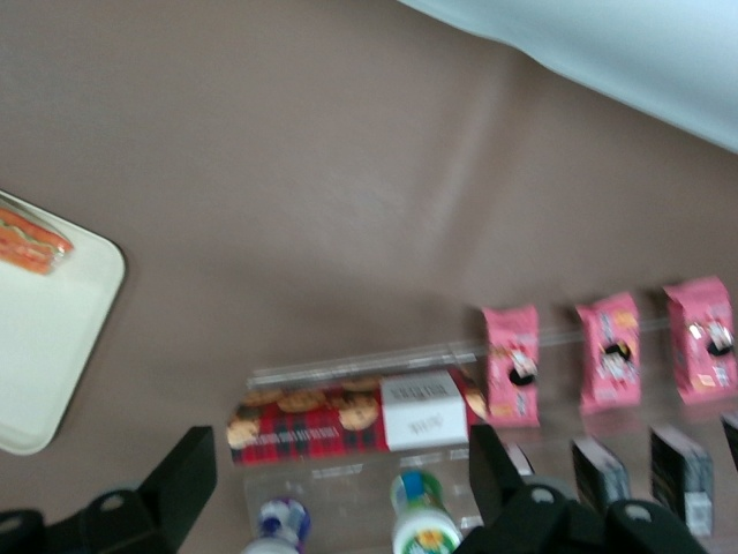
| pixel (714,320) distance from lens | 18 inches |
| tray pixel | (46,346) |
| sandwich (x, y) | (29,240) |
